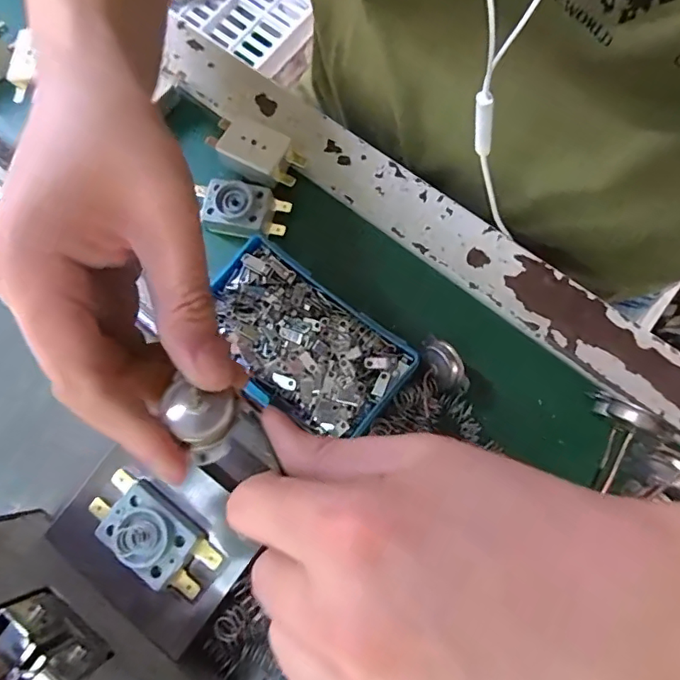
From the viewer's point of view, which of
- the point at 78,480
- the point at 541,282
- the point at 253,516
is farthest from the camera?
the point at 541,282

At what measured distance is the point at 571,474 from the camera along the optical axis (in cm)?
26.6

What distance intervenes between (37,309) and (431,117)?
0.236 metres

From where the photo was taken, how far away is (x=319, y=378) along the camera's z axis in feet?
0.905

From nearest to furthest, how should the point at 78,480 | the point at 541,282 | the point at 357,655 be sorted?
the point at 357,655 < the point at 78,480 < the point at 541,282

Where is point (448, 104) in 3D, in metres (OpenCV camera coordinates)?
(0.060, -0.130, 0.285)

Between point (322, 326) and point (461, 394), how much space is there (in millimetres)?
82

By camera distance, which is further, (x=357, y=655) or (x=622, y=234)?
(x=622, y=234)

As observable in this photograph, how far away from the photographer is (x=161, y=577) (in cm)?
21.2

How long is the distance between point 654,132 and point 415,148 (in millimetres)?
133

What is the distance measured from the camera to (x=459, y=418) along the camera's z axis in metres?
0.271

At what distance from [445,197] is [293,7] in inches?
18.20

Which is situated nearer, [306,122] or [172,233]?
[172,233]

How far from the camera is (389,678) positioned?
0.119 m

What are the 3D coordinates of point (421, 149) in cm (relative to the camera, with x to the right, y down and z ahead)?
(5.0, -11.8, 32.0)

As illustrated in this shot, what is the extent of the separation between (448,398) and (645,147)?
0.150 metres

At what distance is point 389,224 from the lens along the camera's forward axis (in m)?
0.304

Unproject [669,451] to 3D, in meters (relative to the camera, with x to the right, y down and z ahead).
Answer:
(0.146, 0.049, 0.229)

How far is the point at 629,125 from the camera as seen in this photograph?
0.777ft

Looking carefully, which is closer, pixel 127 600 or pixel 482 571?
pixel 482 571

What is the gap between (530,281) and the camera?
0.289 meters

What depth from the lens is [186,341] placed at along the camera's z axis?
16.8 cm

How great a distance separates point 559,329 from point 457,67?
14.8cm
